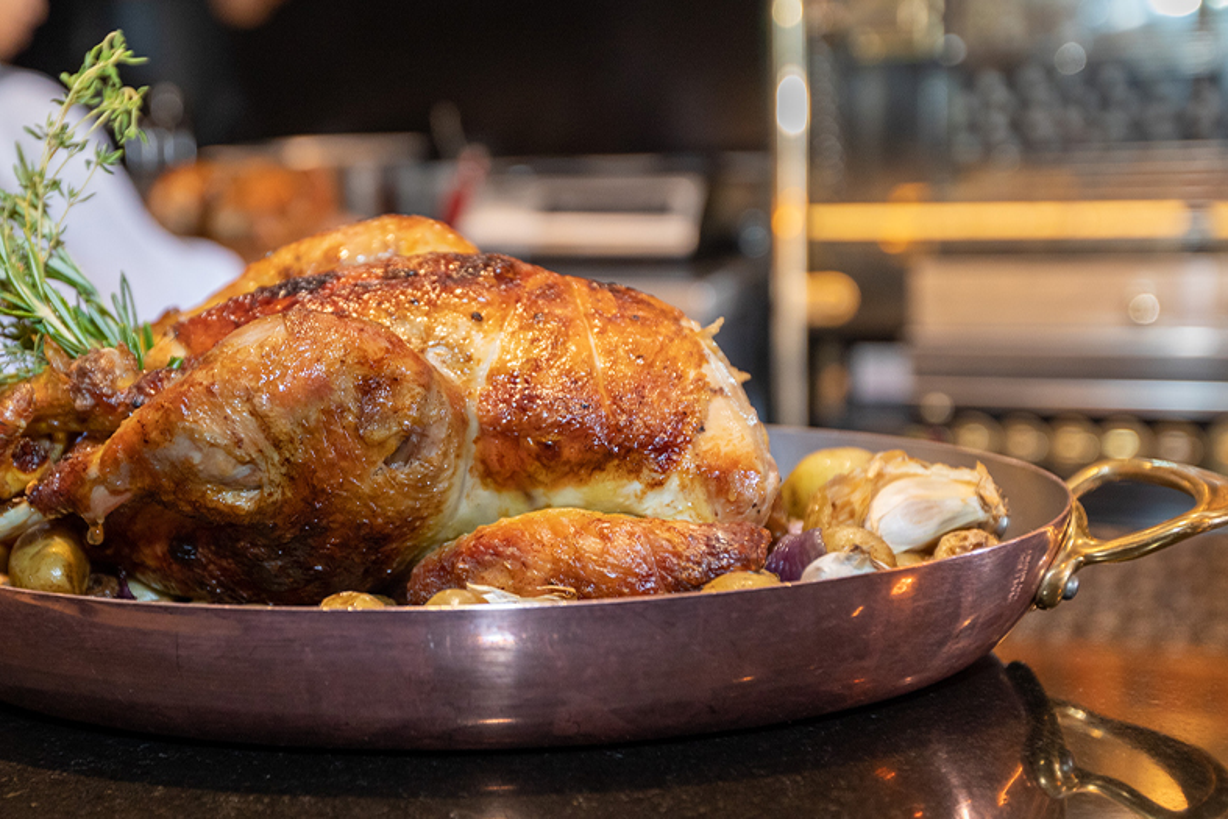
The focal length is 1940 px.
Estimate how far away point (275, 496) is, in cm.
59.1
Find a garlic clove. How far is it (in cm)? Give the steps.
Pixel: (933, 507)
Edge pixels: (866, 521), (999, 493)
Apparent size = √((999 - 866)² + (521 - 493)²) = 136 px
True size ≈ 4.4 cm
Distance = focal length × true size / apparent size = 1940 × 4.4 / 136 = 62.8 cm
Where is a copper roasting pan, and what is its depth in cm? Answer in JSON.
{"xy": [521, 648], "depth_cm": 51.5}
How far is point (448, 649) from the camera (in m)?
0.515
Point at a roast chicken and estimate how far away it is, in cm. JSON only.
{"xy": [401, 436], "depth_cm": 59.4}
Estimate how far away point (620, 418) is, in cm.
62.8
